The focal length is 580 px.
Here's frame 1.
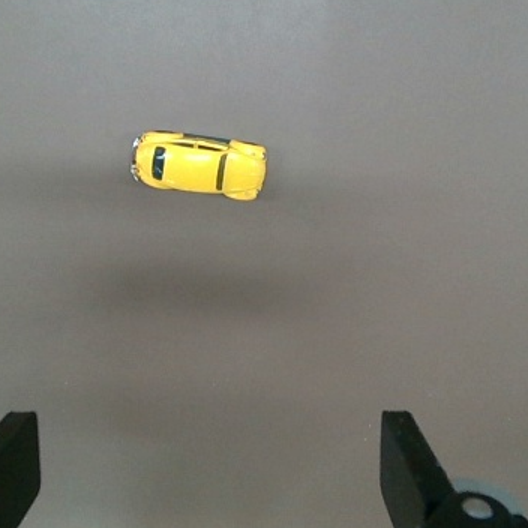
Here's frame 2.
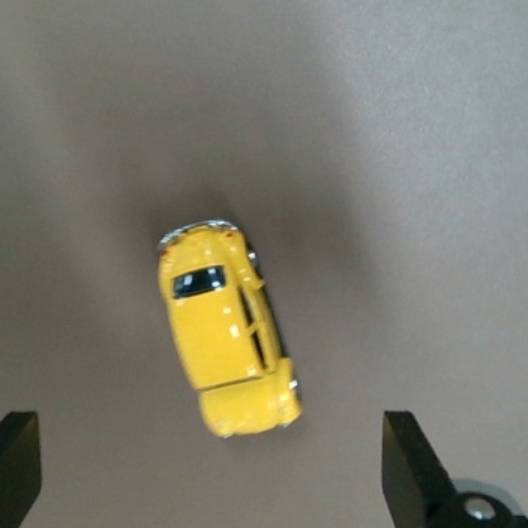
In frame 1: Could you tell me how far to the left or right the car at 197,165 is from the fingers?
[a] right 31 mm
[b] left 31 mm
[b]
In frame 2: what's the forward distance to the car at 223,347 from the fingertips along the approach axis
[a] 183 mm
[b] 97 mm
[b]
